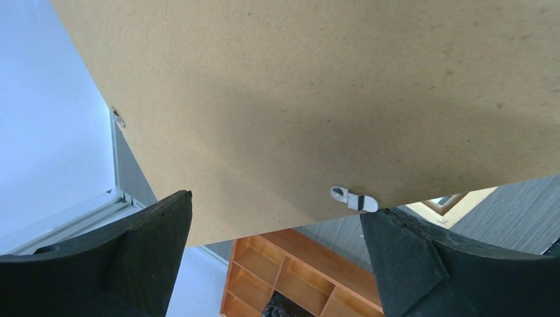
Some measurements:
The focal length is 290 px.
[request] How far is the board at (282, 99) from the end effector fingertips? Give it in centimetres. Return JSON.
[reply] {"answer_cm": 5.0}
